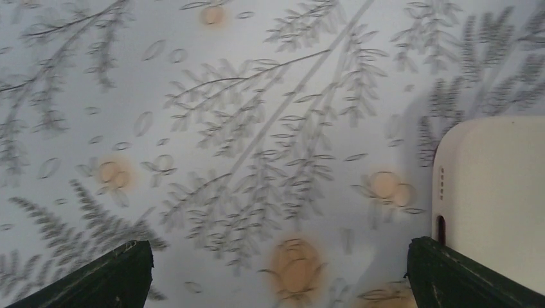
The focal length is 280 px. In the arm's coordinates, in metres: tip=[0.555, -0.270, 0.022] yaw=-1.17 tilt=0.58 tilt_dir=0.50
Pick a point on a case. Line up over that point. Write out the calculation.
Case: at (495, 192)
Where the gripper would land: (280, 249)
Offset right in the image ≈ 0.074 m
Offset up in the image ≈ 0.020 m
Image right, in the arm's axes = (cos(yaw), sin(yaw)) = (cos(-1.17), sin(-1.17)) = (0.390, -0.921)
Image up, in the arm's axes = (-sin(yaw), cos(yaw)) = (0.921, 0.390)
Move = offset right · image right + offset up · image up = 0.074 · (0.390, -0.921) + 0.020 · (0.921, 0.390) = (0.047, -0.060) m
Goal = tip + move = (0.555, -0.270) + (0.047, -0.060) = (0.602, -0.330) m
Length of the move = √(0.047² + (-0.060)²) = 0.076 m
Lined up already (within 0.02 m)? 0.076 ≥ 0.02, so no
